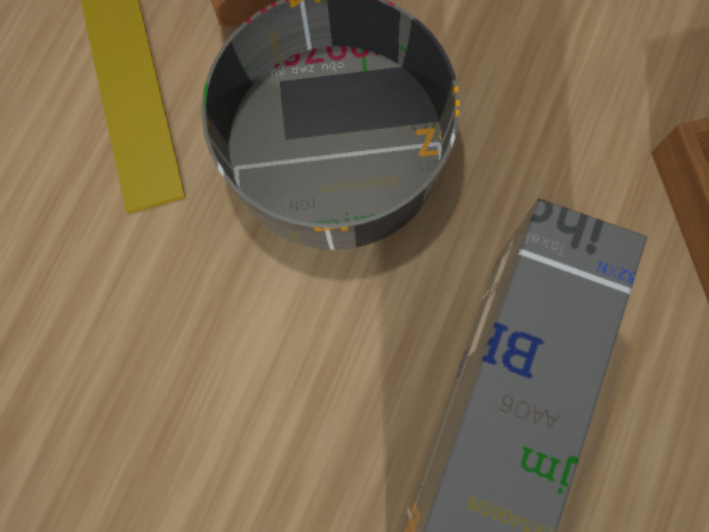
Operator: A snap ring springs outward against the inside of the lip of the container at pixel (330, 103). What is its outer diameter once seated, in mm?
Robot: 102
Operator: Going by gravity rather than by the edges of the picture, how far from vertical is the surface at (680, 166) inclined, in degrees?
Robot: 0
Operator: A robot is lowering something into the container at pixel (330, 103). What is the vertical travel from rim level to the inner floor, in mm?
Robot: 39
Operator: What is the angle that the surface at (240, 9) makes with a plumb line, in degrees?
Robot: 0
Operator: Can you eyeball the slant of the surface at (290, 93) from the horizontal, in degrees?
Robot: 0
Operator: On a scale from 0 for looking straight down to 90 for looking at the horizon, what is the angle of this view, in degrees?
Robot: 13
